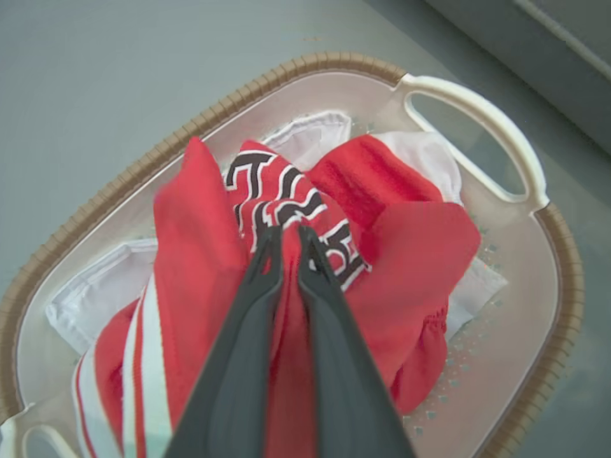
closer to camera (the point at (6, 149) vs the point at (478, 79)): The point at (6, 149)
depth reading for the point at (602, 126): 13 inches
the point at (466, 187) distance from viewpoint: 9 inches
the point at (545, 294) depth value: 8 inches
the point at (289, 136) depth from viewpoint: 9 inches
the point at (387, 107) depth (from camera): 9 inches
